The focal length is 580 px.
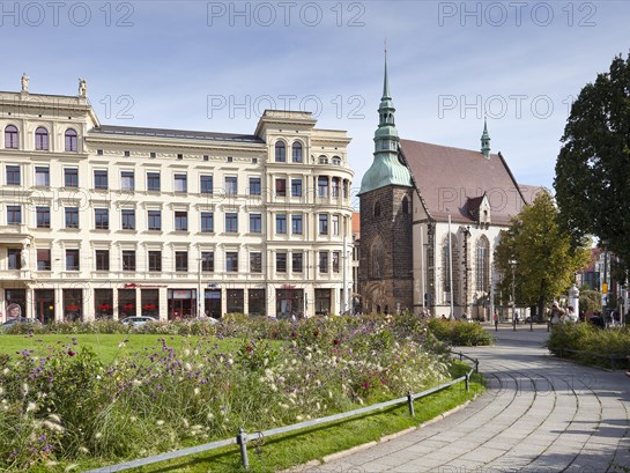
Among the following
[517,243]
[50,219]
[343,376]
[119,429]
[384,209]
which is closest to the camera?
[119,429]

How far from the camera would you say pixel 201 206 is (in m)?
48.2

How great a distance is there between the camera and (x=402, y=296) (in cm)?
6391

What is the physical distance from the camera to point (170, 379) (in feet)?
27.3

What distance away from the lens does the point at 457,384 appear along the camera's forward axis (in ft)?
43.9

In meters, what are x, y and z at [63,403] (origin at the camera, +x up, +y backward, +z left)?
(-2.11, -7.33, 3.19)

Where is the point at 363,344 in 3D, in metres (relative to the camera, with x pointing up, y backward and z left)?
(-2.53, -13.54, -1.14)

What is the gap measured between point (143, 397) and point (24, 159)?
4219cm

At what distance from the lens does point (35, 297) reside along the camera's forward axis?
43.5 metres

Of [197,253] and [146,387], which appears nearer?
[146,387]

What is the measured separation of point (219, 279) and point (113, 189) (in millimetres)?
11093

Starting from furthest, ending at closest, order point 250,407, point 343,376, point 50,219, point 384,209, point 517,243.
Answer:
1. point 384,209
2. point 517,243
3. point 50,219
4. point 343,376
5. point 250,407

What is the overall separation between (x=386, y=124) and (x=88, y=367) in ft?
208

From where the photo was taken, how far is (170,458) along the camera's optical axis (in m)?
6.80

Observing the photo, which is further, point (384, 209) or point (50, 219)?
point (384, 209)

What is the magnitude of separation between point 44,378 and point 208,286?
4043cm

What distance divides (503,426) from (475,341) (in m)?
17.6

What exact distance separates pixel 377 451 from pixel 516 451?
197cm

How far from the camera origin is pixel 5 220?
1698 inches

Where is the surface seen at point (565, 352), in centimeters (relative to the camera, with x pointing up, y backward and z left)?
(-410, -2036, -889)

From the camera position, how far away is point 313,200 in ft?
164

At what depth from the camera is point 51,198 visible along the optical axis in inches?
1764

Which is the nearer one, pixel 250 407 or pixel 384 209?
pixel 250 407
